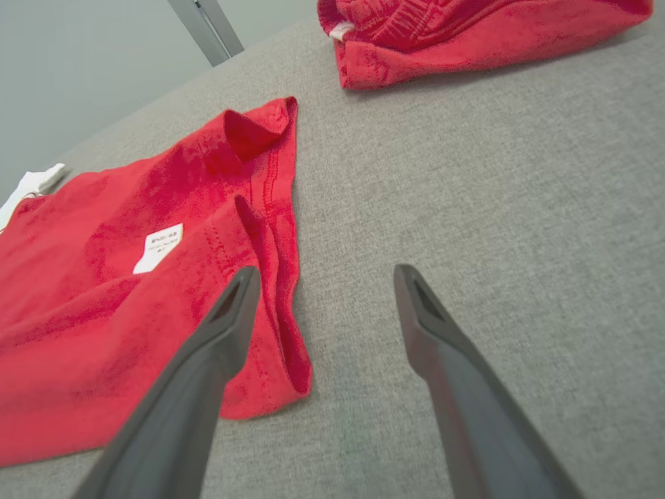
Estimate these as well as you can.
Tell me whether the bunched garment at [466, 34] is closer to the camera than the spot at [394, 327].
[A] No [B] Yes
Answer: A
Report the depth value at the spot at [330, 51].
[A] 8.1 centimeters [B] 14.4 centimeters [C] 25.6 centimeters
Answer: C
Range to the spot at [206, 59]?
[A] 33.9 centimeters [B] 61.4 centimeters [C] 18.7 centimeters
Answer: B
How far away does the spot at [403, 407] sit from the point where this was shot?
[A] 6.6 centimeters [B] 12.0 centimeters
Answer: B
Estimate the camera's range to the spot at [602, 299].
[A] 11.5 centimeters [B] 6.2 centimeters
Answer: A
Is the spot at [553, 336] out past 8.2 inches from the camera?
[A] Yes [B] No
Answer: B
